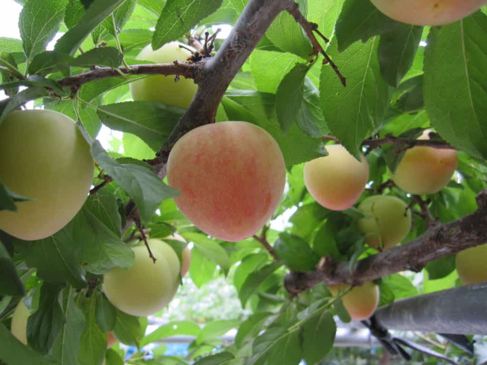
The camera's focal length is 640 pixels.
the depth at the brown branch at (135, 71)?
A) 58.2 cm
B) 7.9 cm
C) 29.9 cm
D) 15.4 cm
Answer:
C
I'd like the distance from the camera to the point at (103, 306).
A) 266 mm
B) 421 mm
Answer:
B
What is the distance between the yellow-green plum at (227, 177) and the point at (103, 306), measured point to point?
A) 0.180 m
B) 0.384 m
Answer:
A
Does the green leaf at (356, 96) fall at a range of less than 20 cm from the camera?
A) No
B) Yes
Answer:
A
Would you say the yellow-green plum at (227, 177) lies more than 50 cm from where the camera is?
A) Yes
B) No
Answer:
B
